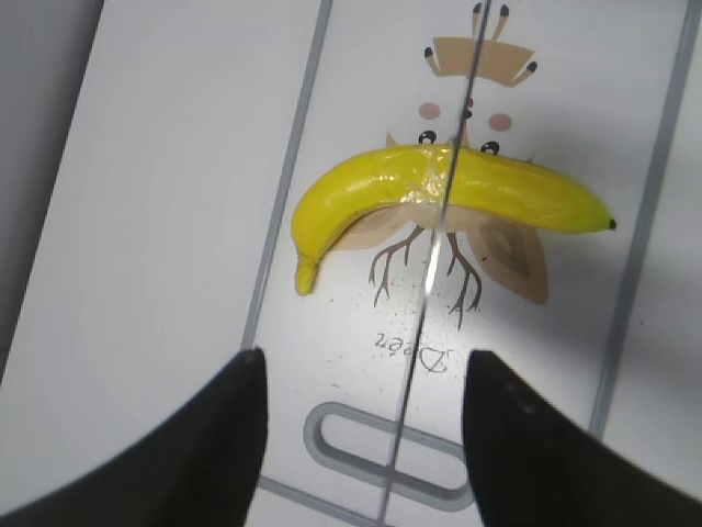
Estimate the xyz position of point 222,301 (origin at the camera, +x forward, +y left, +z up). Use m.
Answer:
(0.374, 0.091, -0.037)

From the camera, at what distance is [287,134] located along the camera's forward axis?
364 mm

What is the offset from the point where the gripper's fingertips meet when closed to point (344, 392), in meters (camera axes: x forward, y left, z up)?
(0.223, 0.008, -0.060)

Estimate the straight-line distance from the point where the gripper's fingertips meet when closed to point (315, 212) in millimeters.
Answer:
209

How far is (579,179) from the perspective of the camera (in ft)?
1.03

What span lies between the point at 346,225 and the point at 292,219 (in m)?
0.03

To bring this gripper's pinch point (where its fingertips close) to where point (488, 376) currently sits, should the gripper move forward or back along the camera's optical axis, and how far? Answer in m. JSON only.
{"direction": "back", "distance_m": 0.017}

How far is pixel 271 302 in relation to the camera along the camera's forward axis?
35.8cm

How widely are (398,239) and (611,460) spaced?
262 mm

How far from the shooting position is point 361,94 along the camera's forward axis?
1.147ft

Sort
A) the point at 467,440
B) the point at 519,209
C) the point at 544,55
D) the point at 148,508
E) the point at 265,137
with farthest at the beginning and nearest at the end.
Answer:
the point at 265,137
the point at 544,55
the point at 519,209
the point at 467,440
the point at 148,508

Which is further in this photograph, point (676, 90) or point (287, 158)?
point (287, 158)

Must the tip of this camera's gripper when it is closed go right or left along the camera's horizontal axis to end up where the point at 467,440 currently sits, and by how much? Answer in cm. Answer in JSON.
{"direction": "right", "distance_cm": 2.2}

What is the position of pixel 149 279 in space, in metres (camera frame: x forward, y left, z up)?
(0.390, 0.147, -0.023)

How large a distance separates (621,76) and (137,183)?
326mm

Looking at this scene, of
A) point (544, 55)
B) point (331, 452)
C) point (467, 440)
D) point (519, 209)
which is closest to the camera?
point (467, 440)

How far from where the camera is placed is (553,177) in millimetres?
290

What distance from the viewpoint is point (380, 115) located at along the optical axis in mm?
346

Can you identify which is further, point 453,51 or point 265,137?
point 265,137

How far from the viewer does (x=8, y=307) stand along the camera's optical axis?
43.6cm

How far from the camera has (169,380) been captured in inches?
15.08

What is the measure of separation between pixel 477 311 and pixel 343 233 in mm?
96

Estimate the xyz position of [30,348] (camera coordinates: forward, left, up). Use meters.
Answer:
(0.417, 0.248, -0.077)

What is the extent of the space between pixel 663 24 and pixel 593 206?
0.382 feet

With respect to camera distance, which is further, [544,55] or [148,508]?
[544,55]

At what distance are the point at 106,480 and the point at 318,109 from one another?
0.31 m

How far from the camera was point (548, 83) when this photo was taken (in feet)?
1.05
